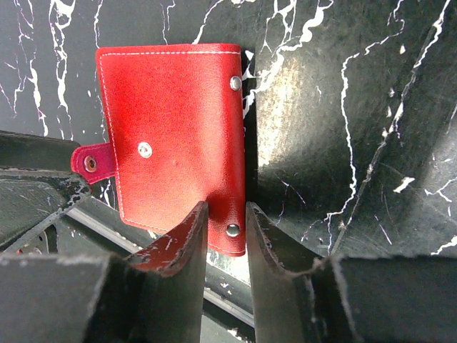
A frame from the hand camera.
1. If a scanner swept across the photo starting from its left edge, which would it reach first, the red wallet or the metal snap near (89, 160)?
the metal snap
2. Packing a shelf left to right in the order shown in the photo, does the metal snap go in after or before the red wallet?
before
